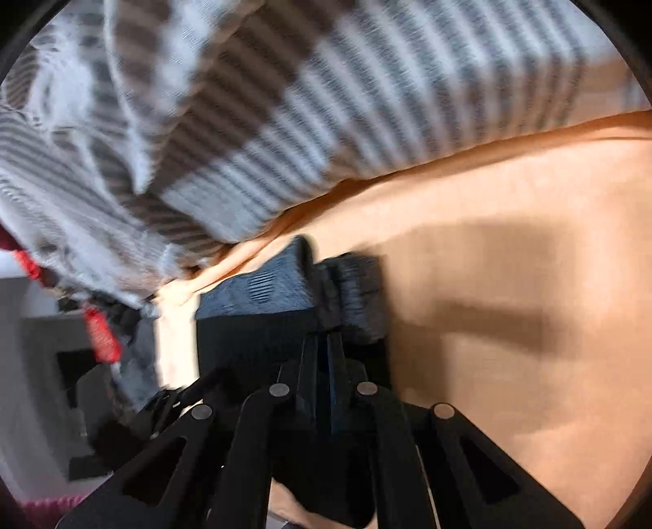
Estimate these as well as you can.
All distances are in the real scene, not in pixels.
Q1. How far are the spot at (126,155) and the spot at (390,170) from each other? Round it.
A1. The segment joining the spot at (126,155) and the spot at (390,170) has a length of 19 centimeters.

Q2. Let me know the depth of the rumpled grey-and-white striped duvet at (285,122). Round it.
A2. Measured from the camera, the rumpled grey-and-white striped duvet at (285,122) is 11 centimeters away.

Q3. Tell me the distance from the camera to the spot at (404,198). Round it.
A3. The scene depth at the spot at (404,198) is 17 centimeters.

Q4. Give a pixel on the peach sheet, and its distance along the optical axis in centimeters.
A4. (509,244), 12 centimeters

